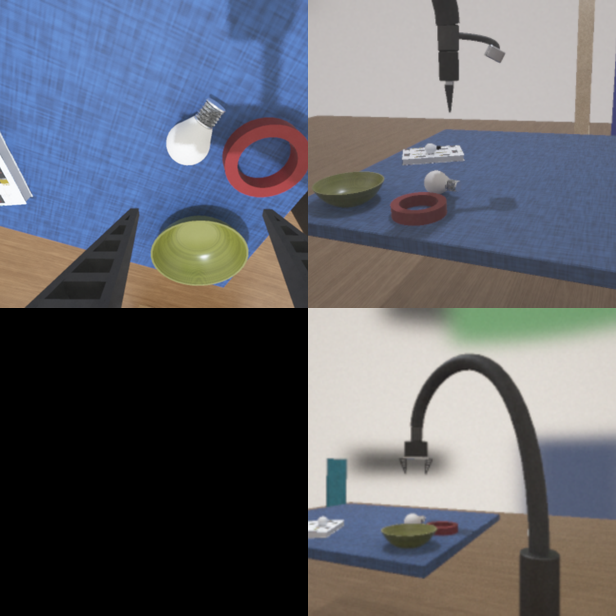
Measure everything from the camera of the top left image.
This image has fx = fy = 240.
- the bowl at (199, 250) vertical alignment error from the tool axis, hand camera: Down 25.5cm
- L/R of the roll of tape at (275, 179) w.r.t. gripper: Right
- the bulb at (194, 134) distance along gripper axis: 14.2cm
